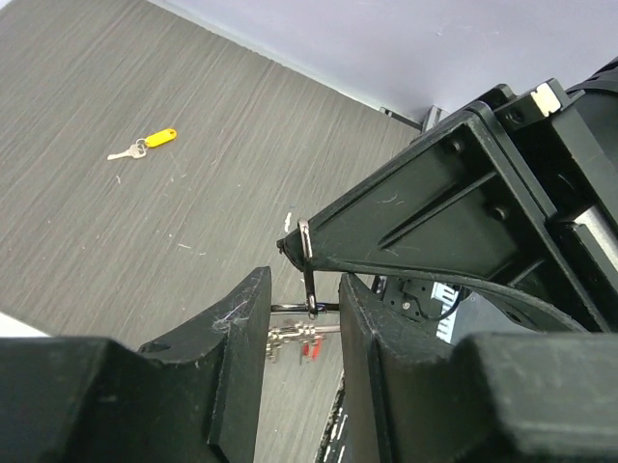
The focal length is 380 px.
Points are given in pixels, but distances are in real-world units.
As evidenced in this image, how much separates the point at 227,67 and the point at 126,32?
17.6cm

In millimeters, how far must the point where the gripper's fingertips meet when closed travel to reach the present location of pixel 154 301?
394

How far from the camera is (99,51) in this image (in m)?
0.603

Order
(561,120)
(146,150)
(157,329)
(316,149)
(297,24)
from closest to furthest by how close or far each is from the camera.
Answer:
1. (561,120)
2. (157,329)
3. (146,150)
4. (316,149)
5. (297,24)

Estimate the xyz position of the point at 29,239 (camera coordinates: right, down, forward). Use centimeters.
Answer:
(-35.6, 0.9, 47.6)

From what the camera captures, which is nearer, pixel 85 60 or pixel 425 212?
pixel 425 212

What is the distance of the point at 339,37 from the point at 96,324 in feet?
1.933

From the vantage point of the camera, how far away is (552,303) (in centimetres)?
14.2

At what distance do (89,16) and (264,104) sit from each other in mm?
324

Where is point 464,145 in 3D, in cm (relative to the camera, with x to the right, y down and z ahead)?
(5.5, -3.1, 13.2)

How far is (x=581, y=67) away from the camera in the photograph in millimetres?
565

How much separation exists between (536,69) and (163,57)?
604 millimetres

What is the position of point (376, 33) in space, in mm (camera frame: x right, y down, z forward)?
(112, -335, 630)

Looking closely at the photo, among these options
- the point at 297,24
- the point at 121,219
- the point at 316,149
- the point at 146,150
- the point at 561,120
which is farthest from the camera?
the point at 297,24

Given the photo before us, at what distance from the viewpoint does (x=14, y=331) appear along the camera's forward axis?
41.9cm

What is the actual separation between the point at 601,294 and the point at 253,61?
659 mm

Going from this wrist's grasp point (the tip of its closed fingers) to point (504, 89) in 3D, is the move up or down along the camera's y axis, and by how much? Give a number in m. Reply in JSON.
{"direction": "up", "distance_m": 0.067}

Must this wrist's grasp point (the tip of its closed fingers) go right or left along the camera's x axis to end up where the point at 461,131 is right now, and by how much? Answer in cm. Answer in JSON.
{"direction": "right", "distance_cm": 5.5}

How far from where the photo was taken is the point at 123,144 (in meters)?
0.553

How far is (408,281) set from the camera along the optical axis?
559mm

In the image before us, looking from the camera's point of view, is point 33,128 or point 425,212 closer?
point 425,212

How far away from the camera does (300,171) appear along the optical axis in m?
0.604

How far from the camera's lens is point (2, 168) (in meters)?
0.502

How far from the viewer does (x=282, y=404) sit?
472mm

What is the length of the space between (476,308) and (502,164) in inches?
20.21

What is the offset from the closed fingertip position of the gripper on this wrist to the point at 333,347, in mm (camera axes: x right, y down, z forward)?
(35, 139, 364)

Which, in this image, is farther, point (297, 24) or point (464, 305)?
point (297, 24)
